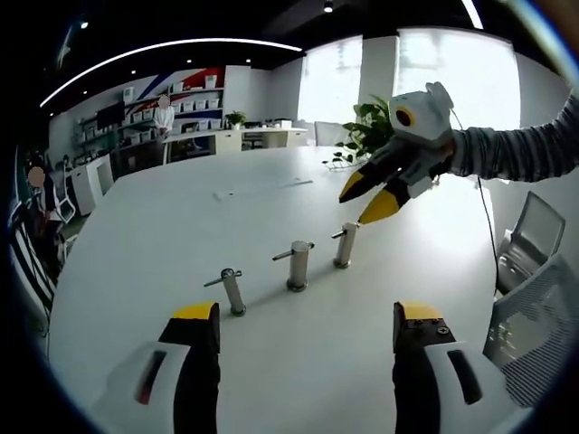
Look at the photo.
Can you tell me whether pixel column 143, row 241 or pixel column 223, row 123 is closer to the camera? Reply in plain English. It looks like pixel column 143, row 241 is nearer.
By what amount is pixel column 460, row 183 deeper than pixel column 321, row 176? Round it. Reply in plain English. by 14 inches
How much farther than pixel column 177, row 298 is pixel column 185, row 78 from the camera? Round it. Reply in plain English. 124 inches, approximately.
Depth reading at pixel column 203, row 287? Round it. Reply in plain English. About 8 inches from the camera.
